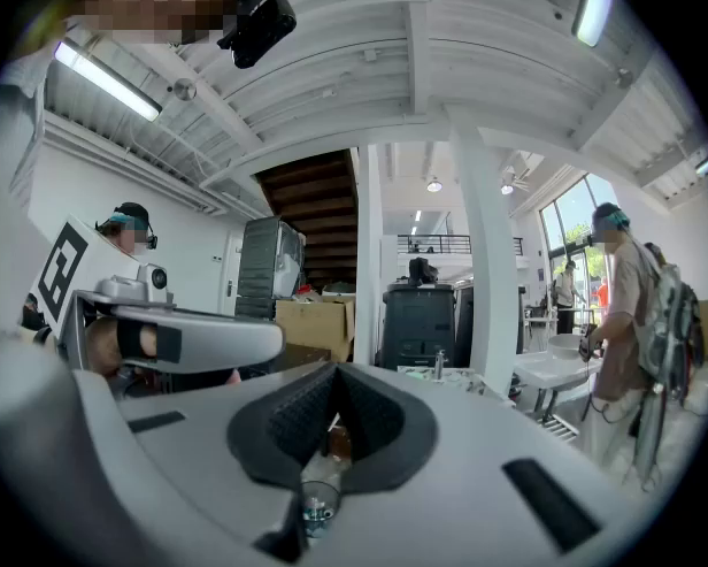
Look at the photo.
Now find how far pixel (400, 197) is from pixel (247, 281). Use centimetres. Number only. 569
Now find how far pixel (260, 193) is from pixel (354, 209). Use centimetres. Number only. 134
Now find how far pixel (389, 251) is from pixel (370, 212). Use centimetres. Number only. 131
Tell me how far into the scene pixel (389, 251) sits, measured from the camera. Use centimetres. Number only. 257
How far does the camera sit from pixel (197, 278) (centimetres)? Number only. 217
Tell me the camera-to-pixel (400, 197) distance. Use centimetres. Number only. 559
